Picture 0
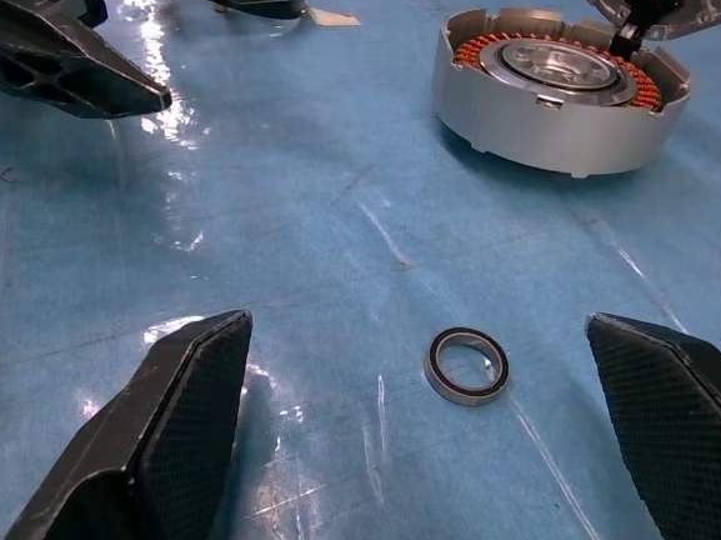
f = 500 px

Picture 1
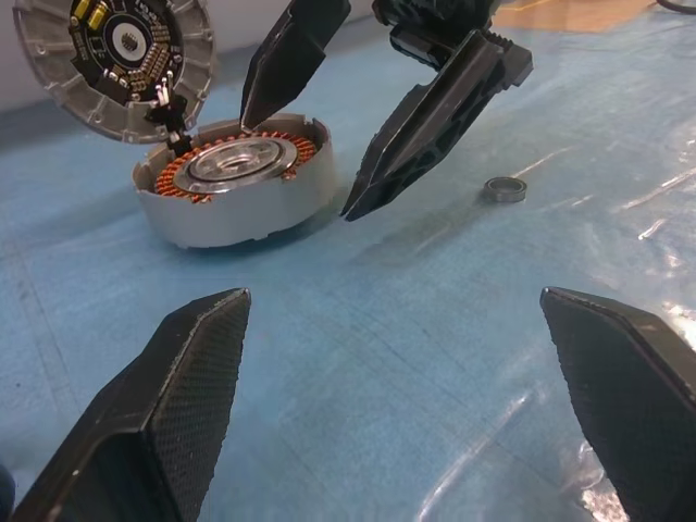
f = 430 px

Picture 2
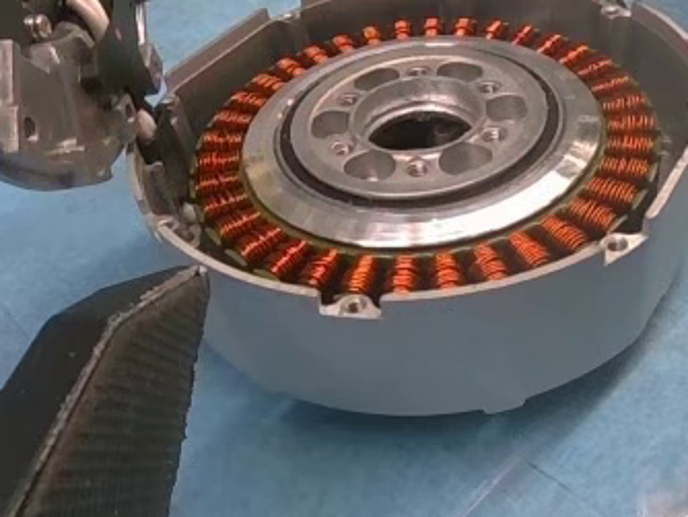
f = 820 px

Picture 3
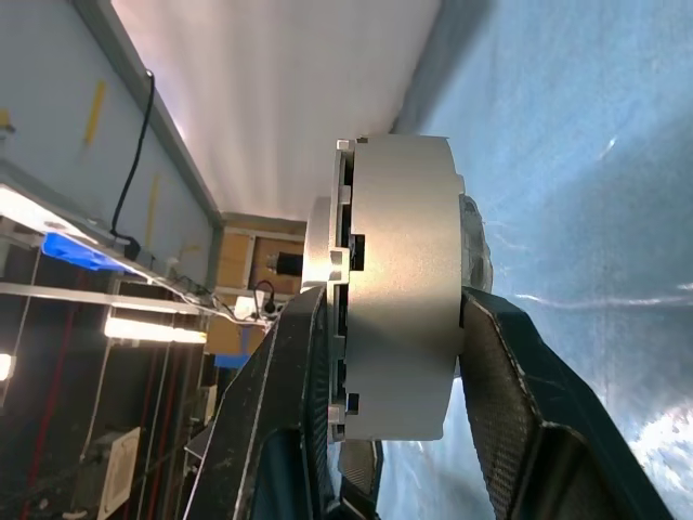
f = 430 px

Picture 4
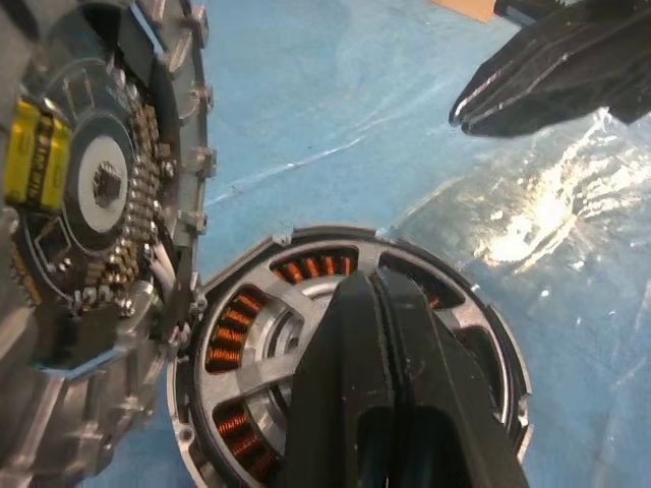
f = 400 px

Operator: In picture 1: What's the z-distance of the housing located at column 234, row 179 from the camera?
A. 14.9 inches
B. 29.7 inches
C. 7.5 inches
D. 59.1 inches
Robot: C
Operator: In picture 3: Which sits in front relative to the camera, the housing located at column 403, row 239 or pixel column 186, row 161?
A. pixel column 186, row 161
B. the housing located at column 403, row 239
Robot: B
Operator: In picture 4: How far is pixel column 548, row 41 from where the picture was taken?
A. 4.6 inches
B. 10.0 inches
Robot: A
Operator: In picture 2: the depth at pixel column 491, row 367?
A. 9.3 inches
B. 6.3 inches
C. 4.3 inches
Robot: C
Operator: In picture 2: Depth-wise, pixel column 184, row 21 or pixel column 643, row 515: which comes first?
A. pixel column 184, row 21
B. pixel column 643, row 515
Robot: B
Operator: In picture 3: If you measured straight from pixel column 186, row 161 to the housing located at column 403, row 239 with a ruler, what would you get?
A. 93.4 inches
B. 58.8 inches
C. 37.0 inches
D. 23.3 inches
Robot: C
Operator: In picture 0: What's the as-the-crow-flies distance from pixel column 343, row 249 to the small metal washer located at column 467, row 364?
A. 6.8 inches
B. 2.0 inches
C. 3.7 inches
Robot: B
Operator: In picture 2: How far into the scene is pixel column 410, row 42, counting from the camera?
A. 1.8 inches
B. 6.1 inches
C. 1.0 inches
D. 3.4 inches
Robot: B
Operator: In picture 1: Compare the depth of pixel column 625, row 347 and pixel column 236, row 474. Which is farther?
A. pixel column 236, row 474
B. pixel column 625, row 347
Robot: A
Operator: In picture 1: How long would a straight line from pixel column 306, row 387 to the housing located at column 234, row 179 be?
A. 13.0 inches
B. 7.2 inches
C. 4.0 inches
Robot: C
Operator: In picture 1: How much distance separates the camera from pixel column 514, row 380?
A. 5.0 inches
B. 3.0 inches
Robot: A
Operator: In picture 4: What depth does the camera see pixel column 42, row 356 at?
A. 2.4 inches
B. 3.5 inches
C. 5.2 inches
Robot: A
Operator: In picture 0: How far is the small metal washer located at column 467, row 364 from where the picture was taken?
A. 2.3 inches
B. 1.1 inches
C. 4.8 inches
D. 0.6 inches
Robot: C
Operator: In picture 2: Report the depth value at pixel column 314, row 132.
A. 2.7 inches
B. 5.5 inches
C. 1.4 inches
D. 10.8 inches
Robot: B
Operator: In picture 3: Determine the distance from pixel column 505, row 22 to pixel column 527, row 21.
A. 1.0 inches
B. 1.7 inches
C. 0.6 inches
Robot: B
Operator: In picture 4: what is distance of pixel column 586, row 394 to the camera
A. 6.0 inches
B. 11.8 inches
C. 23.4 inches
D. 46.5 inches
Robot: A
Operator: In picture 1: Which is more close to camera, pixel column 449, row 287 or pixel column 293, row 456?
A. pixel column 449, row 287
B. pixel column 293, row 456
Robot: B
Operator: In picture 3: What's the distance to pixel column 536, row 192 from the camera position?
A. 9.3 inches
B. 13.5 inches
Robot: A
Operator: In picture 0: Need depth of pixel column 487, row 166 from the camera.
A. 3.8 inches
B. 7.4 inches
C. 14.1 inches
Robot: B
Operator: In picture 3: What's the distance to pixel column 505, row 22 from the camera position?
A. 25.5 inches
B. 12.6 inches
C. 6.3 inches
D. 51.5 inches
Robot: B
